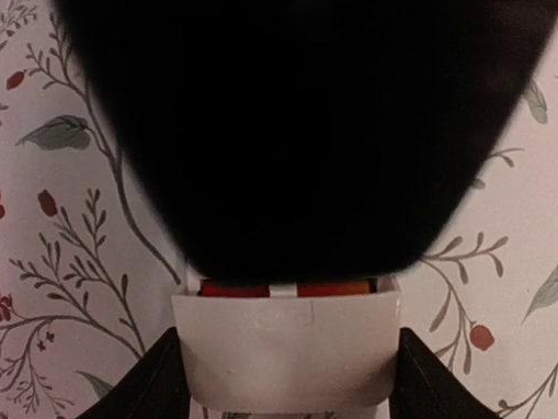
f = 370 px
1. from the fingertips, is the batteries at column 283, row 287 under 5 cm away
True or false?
True
